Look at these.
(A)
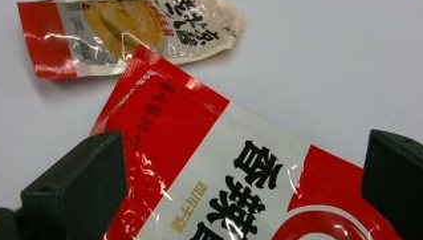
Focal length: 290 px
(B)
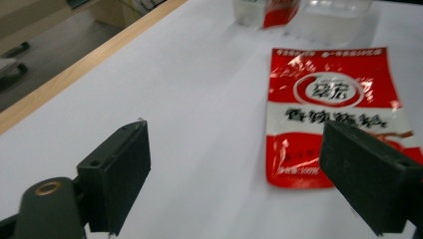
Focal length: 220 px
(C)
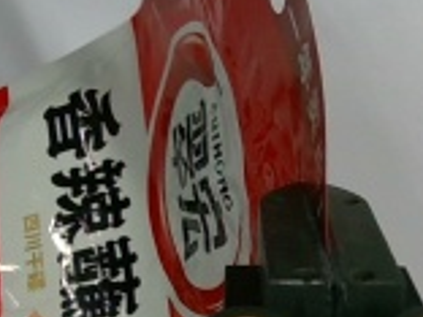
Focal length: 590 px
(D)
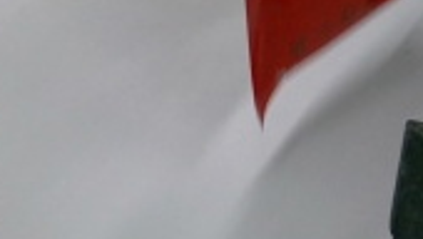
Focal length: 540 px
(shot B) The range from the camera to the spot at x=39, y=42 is 67.9 inches.
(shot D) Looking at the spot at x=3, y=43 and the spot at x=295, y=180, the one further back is the spot at x=3, y=43.
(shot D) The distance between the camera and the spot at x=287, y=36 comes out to 8.2 inches.
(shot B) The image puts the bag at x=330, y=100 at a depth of 11.1 inches.
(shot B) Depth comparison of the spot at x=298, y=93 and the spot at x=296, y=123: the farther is the spot at x=298, y=93.
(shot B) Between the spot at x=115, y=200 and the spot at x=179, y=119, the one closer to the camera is the spot at x=115, y=200.
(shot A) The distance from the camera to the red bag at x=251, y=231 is 5.4 inches.
